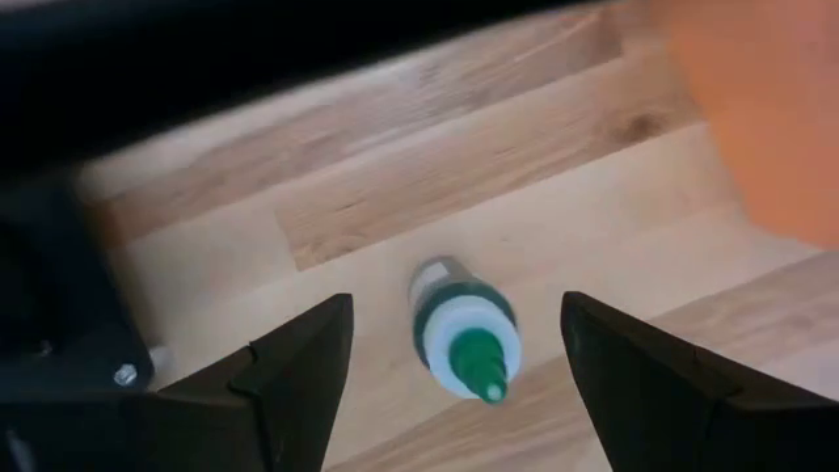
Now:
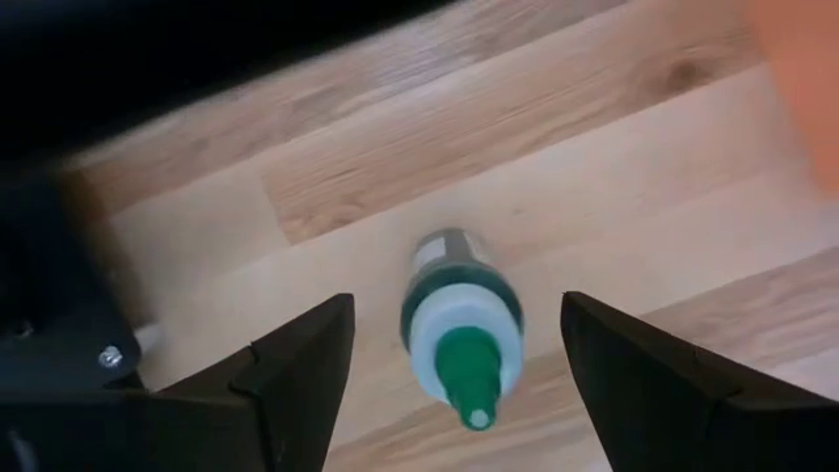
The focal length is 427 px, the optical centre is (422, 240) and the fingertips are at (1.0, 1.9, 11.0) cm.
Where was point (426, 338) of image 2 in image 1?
[442, 339]
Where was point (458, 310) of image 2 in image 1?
[465, 315]
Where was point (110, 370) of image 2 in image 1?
[125, 387]
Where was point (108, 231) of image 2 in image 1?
[125, 257]
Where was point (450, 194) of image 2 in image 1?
[445, 225]
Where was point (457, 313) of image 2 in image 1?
[464, 317]
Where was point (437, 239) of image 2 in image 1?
[435, 264]
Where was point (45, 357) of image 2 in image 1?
[63, 374]
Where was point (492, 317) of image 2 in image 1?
[495, 321]
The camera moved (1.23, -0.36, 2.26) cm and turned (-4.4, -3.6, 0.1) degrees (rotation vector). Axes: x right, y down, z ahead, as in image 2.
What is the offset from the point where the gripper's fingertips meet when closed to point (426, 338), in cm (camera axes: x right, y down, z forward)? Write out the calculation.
In image 1: (442, 339)
Lens distortion: small
Corrected for the turn = (442, 339) rotated by (4.4, 3.6, -0.1) degrees = (469, 305)
Shift in x = 469 - 426 = 43 px
Pixels from centre = 469 - 422 = 47 px
Depth = (focal length × move right - pixels from centre × move ahead) / shift = (427 × 1.23 - 47 × 2.26) / 43 = (525.21 - 106.22) / 43 = 418.99 / 43 = 9.7 cm
Right of the camera = (x - centre x) × depth / focal length = (426 - 422) × 9.7 / 427 = 0.1 cm
Down from the camera = (y - centre y) × depth / focal length = (338 - 240) × 9.7 / 427 = 2.2 cm
Offset = (right, down, depth) - fingertips = (0.1, 2.2, 9.7) - (1.0, 1.9, 11.0) = (-0.9, 0.3, -1.3) cm
Is that point where the fingertips would close? yes
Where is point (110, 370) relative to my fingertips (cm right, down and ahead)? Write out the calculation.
In image 1: (125, 387)
Lens distortion: small
Corrected for the turn = (125, 387) rotated by (4.4, 3.6, -0.1) degrees = (169, 347)
Shift in x = 169 - 110 = 59 px
Pixels from centre = 169 - 422 = -253 px
Depth = (focal length × move right - pixels from centre × move ahead) / shift = (427 × 1.23 - (-253) × 2.26) / 59 = (525.21 - (-571.78)) / 59 = 1096.99 / 59 = 18.6 cm
Right of the camera ≈ -13.8 cm
Down from the camera ≈ 5.7 cm
Offset = (right, down, depth) - fingertips = (-13.8, 5.7, 18.6) - (1.0, 1.9, 11.0) = (-14.8, 3.8, 7.6) cm
Is that point where the fingertips would close? no
